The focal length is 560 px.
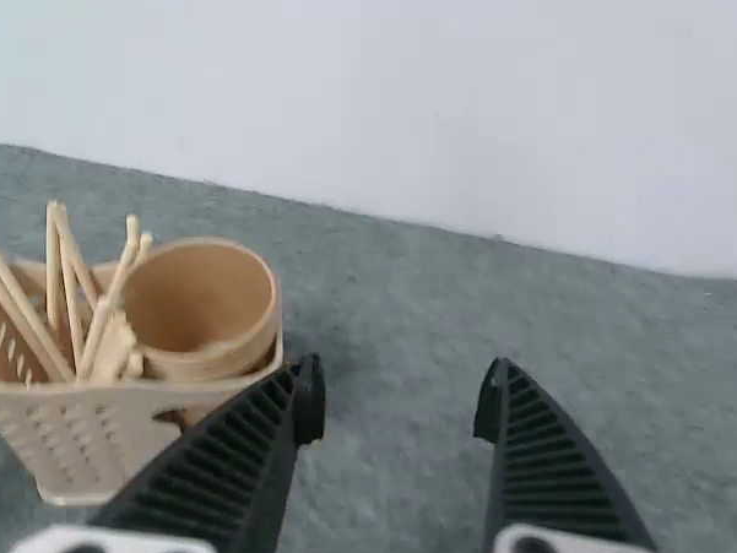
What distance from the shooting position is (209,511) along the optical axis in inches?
3.20

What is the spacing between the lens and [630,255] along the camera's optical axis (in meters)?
0.634

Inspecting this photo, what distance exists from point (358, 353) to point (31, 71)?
42.0 centimetres

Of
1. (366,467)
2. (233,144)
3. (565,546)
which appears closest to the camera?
(565,546)

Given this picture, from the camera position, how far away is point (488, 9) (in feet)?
1.510

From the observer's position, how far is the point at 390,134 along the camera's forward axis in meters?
0.551

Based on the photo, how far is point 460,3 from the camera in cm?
46.0

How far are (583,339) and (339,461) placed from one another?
0.258m

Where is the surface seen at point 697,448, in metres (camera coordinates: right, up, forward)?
(0.267, -0.140, 0.462)

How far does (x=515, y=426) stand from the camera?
104mm

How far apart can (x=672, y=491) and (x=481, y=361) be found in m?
0.170

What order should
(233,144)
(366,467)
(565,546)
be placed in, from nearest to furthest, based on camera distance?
(565,546) < (366,467) < (233,144)

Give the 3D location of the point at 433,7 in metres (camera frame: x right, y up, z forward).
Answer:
(0.054, 0.224, 0.465)

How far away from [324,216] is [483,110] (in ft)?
0.614

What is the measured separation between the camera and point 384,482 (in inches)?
15.77

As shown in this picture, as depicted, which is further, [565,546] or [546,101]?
[546,101]

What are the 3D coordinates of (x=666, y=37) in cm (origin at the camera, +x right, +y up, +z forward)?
(24.5, 19.7, 46.4)

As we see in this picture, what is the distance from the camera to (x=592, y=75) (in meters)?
0.489

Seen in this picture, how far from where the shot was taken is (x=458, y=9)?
0.463 m

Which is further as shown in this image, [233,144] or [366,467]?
[233,144]

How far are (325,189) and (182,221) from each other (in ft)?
0.505

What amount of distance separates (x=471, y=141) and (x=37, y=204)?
42.7cm
